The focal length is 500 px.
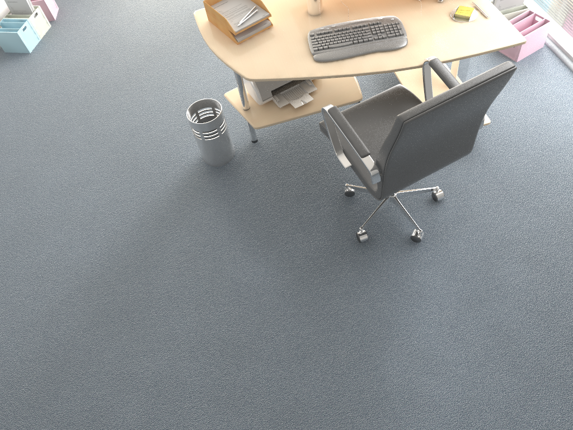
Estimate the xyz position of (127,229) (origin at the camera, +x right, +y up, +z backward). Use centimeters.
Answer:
(-92, -8, -288)

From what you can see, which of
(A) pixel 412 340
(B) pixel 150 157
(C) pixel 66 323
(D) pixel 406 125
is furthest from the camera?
(B) pixel 150 157

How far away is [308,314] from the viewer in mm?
2439

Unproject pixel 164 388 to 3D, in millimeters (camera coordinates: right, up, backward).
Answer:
(-567, -807, -2312)

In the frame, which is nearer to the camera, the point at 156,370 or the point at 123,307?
the point at 156,370

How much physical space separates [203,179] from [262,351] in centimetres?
117

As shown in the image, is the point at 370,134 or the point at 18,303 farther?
the point at 18,303

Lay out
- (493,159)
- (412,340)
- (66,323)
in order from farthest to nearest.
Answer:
(493,159)
(66,323)
(412,340)

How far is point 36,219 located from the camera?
302 cm

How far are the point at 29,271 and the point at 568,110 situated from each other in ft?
10.8

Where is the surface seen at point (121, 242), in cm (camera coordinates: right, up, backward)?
(-94, -16, -283)

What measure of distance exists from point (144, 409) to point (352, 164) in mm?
1471

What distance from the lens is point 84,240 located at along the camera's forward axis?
2876 mm

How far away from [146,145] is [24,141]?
3.00 feet

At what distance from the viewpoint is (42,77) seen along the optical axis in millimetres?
3854

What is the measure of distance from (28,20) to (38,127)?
44.3 inches

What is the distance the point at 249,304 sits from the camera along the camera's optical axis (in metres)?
2.51

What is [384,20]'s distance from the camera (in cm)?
249

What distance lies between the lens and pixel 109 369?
7.87 feet

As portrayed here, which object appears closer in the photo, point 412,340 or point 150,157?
point 412,340

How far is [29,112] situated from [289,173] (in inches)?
80.9

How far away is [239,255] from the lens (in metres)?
2.68

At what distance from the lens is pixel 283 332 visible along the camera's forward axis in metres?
2.40
